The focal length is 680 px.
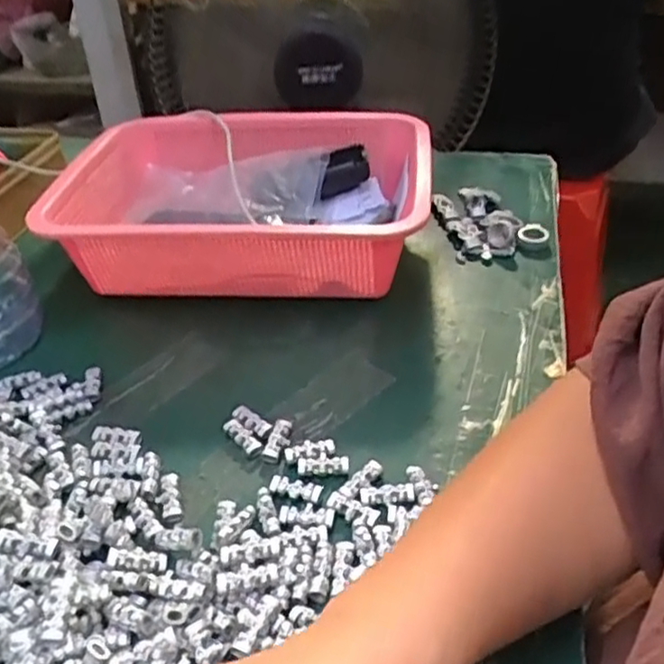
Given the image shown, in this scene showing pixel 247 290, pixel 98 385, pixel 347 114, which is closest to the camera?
pixel 98 385

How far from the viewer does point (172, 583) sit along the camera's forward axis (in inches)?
13.07

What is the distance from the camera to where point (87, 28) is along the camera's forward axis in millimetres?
621

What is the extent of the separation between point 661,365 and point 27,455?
34.9 cm

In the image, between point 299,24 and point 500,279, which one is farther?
point 299,24

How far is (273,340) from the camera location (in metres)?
0.504

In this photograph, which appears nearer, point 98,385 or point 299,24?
point 98,385

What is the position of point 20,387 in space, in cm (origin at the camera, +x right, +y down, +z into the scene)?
(-21.4, 3.8, 46.9)

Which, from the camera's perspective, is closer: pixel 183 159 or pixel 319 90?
pixel 183 159

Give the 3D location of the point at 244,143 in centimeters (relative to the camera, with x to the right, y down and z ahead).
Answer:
(-8.1, -17.4, 63.1)

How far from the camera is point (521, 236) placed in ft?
1.922

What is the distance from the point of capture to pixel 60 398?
0.447m

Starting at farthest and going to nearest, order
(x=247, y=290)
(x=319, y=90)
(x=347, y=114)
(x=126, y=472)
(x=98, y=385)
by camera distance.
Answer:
1. (x=319, y=90)
2. (x=347, y=114)
3. (x=247, y=290)
4. (x=98, y=385)
5. (x=126, y=472)

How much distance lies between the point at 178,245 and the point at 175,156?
0.589 ft

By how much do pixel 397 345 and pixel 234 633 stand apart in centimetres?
24.0

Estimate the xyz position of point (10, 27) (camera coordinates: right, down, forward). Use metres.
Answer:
(-0.785, -0.743, 1.669)

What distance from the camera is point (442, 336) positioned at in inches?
19.62

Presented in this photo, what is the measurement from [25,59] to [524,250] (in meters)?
1.585

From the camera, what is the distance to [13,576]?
330 mm

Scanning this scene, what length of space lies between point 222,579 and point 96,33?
50.8 cm

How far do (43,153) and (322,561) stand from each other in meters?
0.531

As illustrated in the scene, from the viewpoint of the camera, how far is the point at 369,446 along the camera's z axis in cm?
41.6

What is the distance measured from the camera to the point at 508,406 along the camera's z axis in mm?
441
